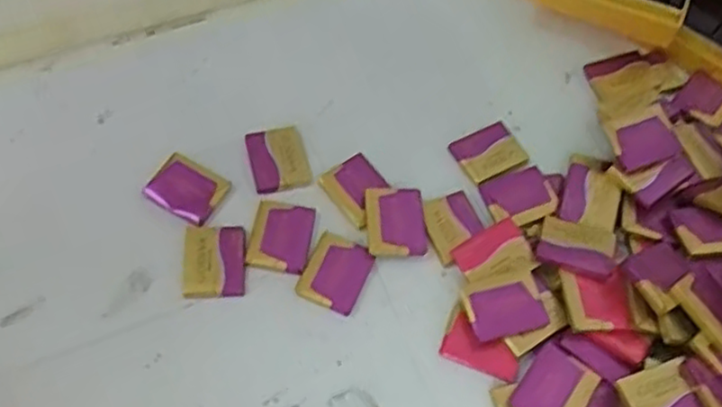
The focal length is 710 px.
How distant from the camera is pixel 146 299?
1.196 ft

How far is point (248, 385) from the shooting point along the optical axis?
0.348 m

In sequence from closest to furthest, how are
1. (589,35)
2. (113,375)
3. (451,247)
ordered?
(113,375)
(451,247)
(589,35)

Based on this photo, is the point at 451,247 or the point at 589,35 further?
the point at 589,35

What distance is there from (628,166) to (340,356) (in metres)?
0.194

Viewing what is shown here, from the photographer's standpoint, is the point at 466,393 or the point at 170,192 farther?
the point at 170,192

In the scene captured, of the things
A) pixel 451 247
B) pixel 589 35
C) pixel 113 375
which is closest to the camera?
pixel 113 375

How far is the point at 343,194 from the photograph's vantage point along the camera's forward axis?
401 mm

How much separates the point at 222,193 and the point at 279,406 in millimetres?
122

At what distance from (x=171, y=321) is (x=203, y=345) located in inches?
0.83

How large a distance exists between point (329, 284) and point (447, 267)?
0.065 meters

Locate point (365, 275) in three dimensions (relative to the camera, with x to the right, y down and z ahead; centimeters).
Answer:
(0.2, 3.9, 38.1)

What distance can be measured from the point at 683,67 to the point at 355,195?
24.0 centimetres

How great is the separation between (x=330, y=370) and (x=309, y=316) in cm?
3.1

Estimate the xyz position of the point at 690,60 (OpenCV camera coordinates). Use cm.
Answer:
(21.5, -9.3, 46.4)

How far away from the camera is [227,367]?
0.352 m

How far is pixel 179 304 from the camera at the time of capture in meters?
0.365

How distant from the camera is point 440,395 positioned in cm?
35.5

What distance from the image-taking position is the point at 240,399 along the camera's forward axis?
1.132 feet

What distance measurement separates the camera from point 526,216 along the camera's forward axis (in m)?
0.397

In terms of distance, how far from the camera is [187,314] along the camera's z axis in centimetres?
36.4

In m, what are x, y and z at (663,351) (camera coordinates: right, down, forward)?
(0.151, 0.074, 0.356)
